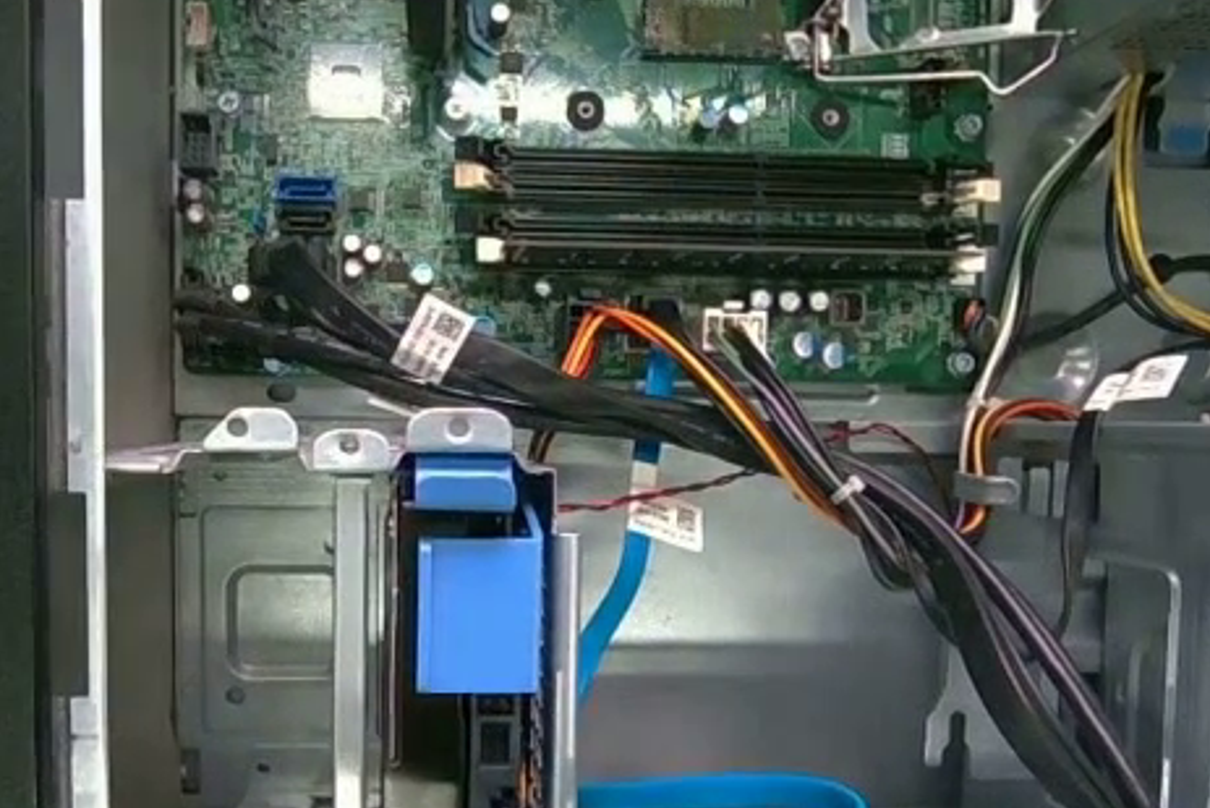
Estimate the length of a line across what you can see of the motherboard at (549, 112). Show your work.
Real size ≈ 24.4 cm
Opposite edges: (181, 112), (986, 112)
Apparent size = 986 - 181 = 805 px
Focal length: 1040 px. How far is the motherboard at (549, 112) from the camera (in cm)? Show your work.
Depth = focal length * real size / apparent size = 1040 * 24.4 / 805 = 31.5 cm
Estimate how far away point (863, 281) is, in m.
0.32
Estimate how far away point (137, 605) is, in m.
0.27
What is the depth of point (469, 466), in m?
0.17
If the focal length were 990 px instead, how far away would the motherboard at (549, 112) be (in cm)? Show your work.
Depth = focal length * real size / apparent size = 990 * 24.4 / 805 = 30.0 cm
